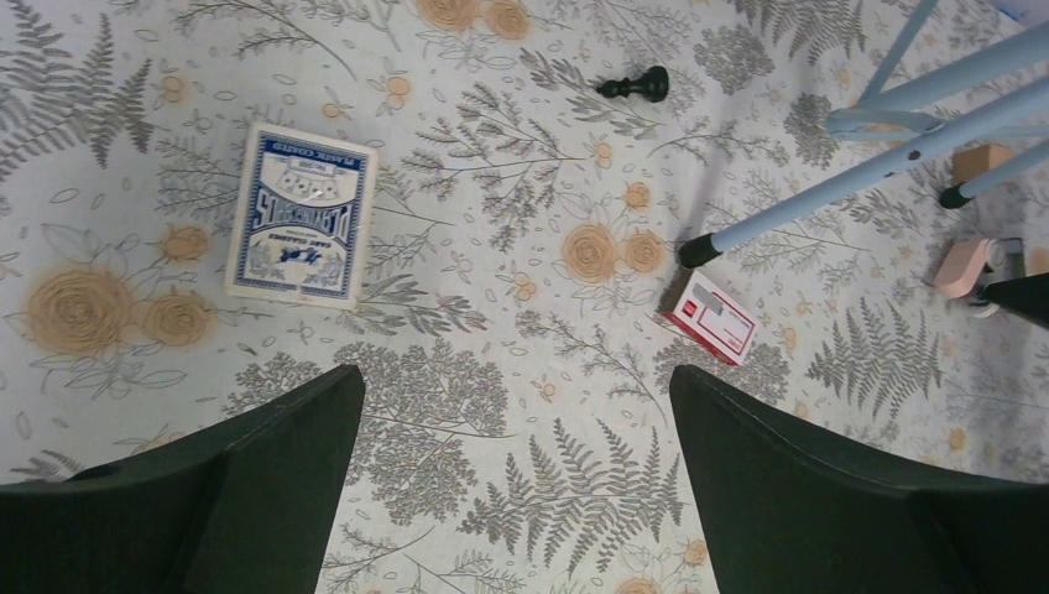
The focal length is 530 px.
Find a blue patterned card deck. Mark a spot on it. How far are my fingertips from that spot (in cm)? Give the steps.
Where the fingertips would meet: at (519, 369), depth: about 14.9 cm
Blue patterned card deck: at (307, 180), depth: about 27.8 cm
Ahead = object depth - fingertip depth = 27.8 - 14.9 = 12.9 cm
Right of the fingertips: about -11.3 cm
Down from the fingertips: about -8.3 cm
Distance = sqrt(ahead^2 + right^2 + down^2) = sqrt(12.9^2 + (-11.3)^2 + (-8.3)^2) = 19.1 cm
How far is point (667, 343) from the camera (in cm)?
37.0
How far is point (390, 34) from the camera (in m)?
0.316
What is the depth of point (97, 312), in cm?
26.0
